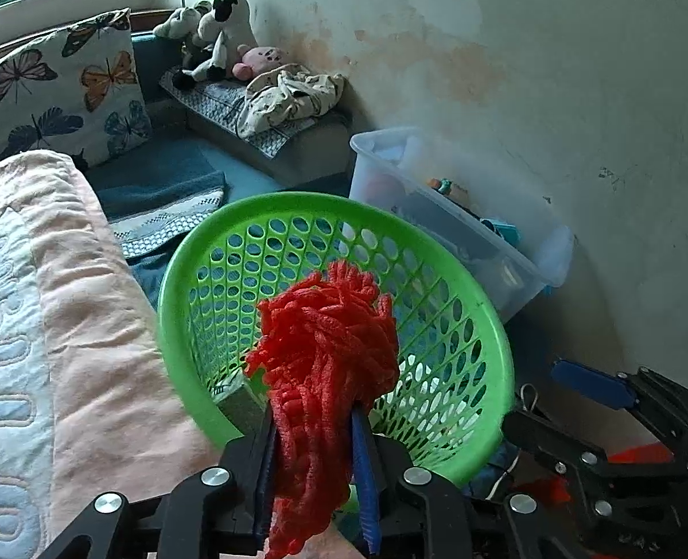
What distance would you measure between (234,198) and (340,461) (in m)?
0.807

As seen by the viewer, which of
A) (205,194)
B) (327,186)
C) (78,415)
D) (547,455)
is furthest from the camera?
(327,186)

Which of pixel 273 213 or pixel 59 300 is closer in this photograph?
pixel 59 300

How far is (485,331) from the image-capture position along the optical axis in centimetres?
29.1

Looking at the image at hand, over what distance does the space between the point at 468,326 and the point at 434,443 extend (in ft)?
0.363

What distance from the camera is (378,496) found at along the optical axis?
6.8cm

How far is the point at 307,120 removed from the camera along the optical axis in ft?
2.700

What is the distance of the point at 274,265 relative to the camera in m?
0.345

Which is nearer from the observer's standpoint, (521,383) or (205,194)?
(521,383)

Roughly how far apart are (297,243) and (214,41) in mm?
999

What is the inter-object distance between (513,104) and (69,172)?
812 mm

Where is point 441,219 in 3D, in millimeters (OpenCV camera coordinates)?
(160, -100, 561)

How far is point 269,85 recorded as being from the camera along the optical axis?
85.8cm

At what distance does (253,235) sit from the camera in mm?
305

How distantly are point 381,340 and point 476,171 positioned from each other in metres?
0.777

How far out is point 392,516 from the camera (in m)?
0.063

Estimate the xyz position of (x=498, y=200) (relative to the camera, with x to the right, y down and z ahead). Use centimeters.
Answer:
(36.7, -19.3, 76.8)

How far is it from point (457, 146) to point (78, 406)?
859 mm

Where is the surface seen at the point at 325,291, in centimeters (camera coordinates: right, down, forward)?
(-0.7, 0.4, 12.4)

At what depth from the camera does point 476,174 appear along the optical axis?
78.0 centimetres

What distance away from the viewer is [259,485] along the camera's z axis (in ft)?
0.229

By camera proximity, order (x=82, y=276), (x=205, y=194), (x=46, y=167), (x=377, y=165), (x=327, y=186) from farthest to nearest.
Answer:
(x=327, y=186) → (x=205, y=194) → (x=377, y=165) → (x=46, y=167) → (x=82, y=276)

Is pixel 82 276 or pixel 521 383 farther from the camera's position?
pixel 521 383
